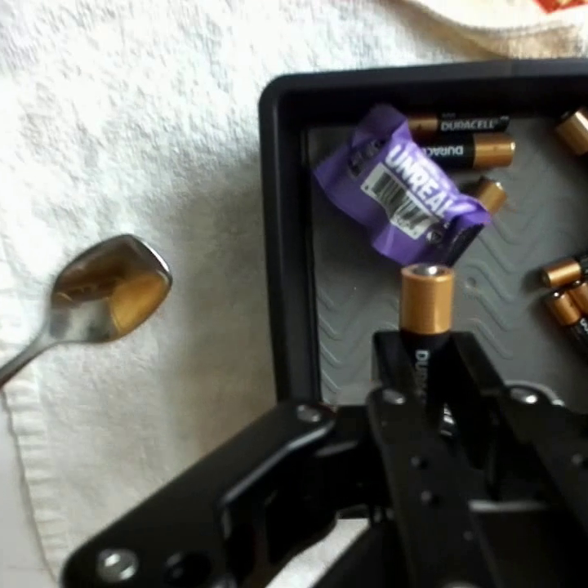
If the photo were rotated a quarter turn clockwise, would the towel at x=90, y=95 end up nearer the bottom or top?
A. top
B. bottom
A. top
To push the purple wrapper off the farther of the photo's left and right edges, which side of it do I poke, left or right?
A. right
B. left
A. right
